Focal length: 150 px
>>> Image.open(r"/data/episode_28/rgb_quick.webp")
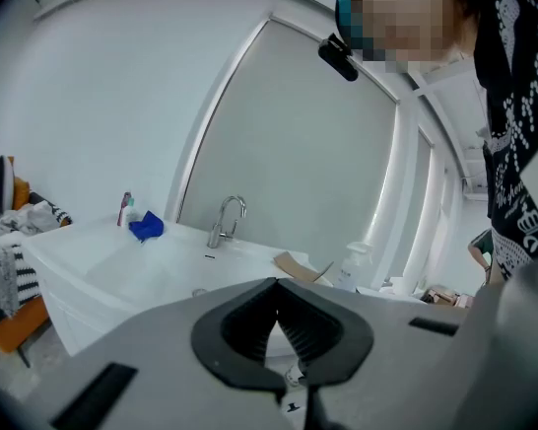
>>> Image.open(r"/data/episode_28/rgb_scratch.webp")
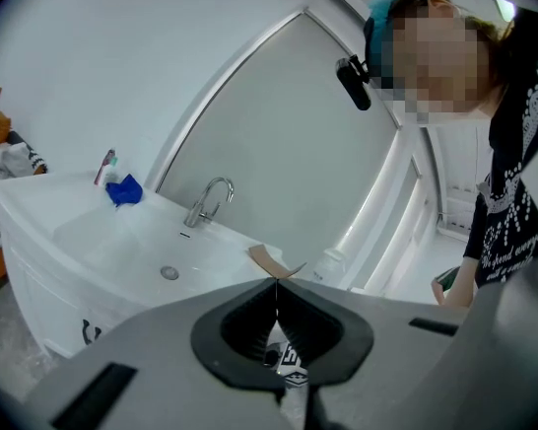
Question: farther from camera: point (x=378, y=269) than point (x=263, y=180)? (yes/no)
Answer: Yes.

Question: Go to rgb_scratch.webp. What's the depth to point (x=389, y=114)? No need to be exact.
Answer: 115 centimeters.

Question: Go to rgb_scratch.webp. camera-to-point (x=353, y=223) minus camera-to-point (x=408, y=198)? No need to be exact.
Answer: -33 centimeters.

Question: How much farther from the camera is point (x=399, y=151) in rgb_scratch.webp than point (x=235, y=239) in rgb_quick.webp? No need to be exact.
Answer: 47 centimeters.

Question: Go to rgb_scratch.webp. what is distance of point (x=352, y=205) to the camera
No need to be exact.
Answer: 129 centimeters.

